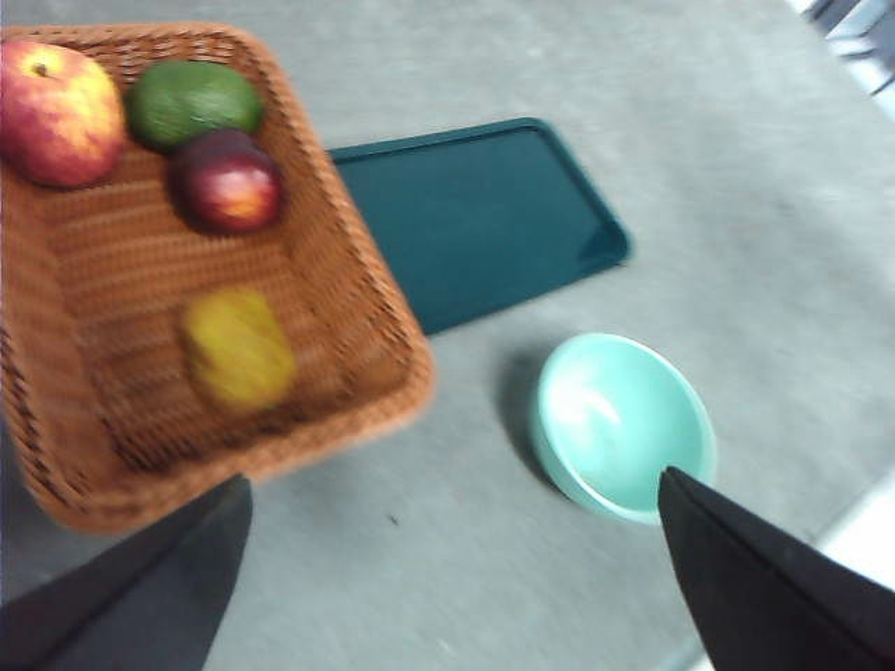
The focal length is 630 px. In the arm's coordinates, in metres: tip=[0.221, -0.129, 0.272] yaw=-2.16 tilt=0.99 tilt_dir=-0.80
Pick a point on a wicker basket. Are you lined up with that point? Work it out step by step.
Wicker basket: pixel (365, 301)
Going straight down, the gripper lands at: (306, 662)
Gap right in the image: about 0.002 m
Gap up in the image: about 0.184 m
Image right, in the arm's axes = (cos(yaw), sin(yaw)) = (cos(-2.16), sin(-2.16)) = (-0.556, -0.831)
Image up, in the arm's axes = (-sin(yaw), cos(yaw)) = (0.831, -0.556)
Move = gap right * image right + gap up * image up = 0.002 * (-0.556, -0.831) + 0.184 * (0.831, -0.556) = (0.152, -0.104) m
New position = tip + move = (0.221, -0.129) + (0.152, -0.104) = (0.373, -0.233) m
Distance to move = sqrt(0.152^2 + (-0.104)^2) = 0.184 m
Lined up (within 0.02 m)? 0.184 >= 0.02, so no
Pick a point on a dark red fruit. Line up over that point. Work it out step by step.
Dark red fruit: pixel (227, 182)
Going straight down, the gripper lands at: (306, 662)
Gap right in the image: about -0.086 m
Gap up in the image: about 0.235 m
Image right, in the arm's axes = (cos(yaw), sin(yaw)) = (cos(-2.16), sin(-2.16)) = (-0.556, -0.831)
Image up, in the arm's axes = (-sin(yaw), cos(yaw)) = (0.831, -0.556)
Move = gap right * image right + gap up * image up = -0.086 * (-0.556, -0.831) + 0.235 * (0.831, -0.556) = (0.243, -0.059) m
New position = tip + move = (0.221, -0.129) + (0.243, -0.059) = (0.464, -0.188) m
Distance to move = sqrt(0.243^2 + (-0.059)^2) = 0.250 m
Already lined up (within 0.02 m)? 0.250 >= 0.02, so no
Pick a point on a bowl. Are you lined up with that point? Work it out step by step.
Bowl: pixel (621, 424)
Going straight down, the gripper lands at: (306, 662)
Gap right in the image: about 0.203 m
Gap up in the image: about 0.161 m
Image right, in the arm's axes = (cos(yaw), sin(yaw)) = (cos(-2.16), sin(-2.16)) = (-0.556, -0.831)
Image up, in the arm's axes = (-sin(yaw), cos(yaw)) = (0.831, -0.556)
Move = gap right * image right + gap up * image up = 0.203 * (-0.556, -0.831) + 0.161 * (0.831, -0.556) = (0.021, -0.258) m
New position = tip + move = (0.221, -0.129) + (0.021, -0.258) = (0.242, -0.387) m
Distance to move = sqrt(0.021^2 + (-0.258)^2) = 0.259 m
Lined up (within 0.02 m)? 0.259 >= 0.02, so no
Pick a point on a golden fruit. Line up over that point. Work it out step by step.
Golden fruit: pixel (238, 347)
Going straight down, the gripper lands at: (306, 662)
Gap right in the image: about -0.061 m
Gap up in the image: about 0.135 m
Image right, in the arm's axes = (cos(yaw), sin(yaw)) = (cos(-2.16), sin(-2.16)) = (-0.556, -0.831)
Image up, in the arm's axes = (-sin(yaw), cos(yaw)) = (0.831, -0.556)
Move = gap right * image right + gap up * image up = -0.061 * (-0.556, -0.831) + 0.135 * (0.831, -0.556) = (0.146, -0.024) m
New position = tip + move = (0.221, -0.129) + (0.146, -0.024) = (0.367, -0.153) m
Distance to move = sqrt(0.146^2 + (-0.024)^2) = 0.148 m
Already lined up (within 0.02 m)? 0.148 >= 0.02, so no
